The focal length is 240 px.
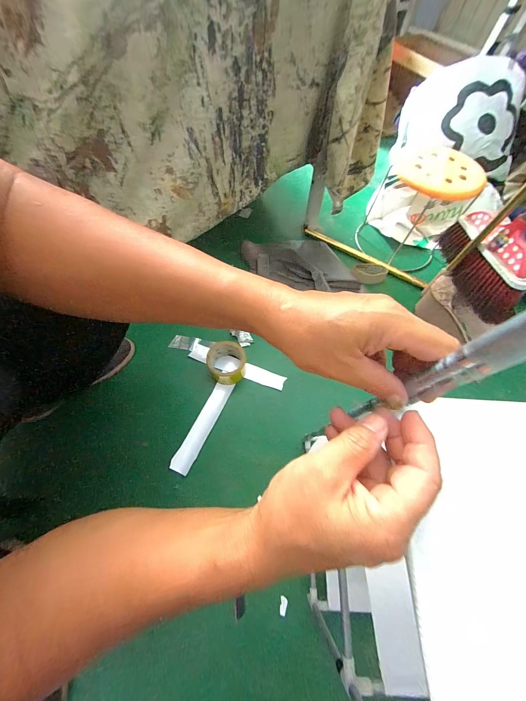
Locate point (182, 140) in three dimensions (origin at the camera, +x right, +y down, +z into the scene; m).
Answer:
(-0.148, -0.385, 0.447)

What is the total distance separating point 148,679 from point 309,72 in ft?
3.738

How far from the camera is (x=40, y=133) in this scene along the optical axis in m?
0.363

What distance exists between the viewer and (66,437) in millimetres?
511

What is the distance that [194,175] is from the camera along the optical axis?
496 mm

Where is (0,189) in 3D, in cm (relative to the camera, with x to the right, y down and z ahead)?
(-17.5, -10.7, 16.3)

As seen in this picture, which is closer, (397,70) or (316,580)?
(316,580)

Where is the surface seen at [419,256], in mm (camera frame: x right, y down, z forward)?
(557, -333, 867)

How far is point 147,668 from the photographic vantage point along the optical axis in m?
0.427

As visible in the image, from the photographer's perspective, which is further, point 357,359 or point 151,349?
point 151,349

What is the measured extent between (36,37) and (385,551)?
63.2 cm

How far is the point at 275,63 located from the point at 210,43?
0.130 metres

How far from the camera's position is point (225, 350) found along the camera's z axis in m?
0.632

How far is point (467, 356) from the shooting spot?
13.6 centimetres

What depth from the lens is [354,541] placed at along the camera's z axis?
0.452 ft

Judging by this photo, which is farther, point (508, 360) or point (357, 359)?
point (357, 359)

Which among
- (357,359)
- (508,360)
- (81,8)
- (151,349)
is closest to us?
(508,360)

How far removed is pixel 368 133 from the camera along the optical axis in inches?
24.90

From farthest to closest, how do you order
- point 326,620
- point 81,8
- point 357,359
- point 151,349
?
point 151,349
point 326,620
point 81,8
point 357,359

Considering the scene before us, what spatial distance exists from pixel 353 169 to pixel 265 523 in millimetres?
893

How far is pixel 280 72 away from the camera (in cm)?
45.9

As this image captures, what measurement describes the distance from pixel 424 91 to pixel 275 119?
2.353 ft

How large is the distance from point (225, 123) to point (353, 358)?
539 mm
